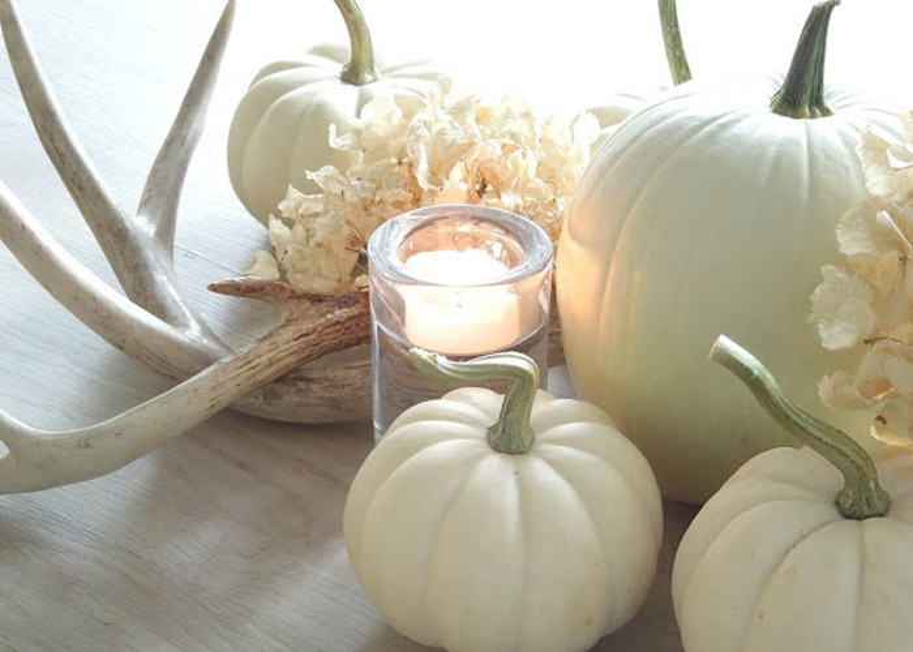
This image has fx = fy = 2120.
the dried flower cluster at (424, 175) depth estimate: 0.807 m
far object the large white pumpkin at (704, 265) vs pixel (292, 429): Pixel (292, 429)
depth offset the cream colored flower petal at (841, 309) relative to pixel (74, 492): -0.112 m
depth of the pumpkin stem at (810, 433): 0.635 m
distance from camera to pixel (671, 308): 0.702 m
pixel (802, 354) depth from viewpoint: 0.692 m
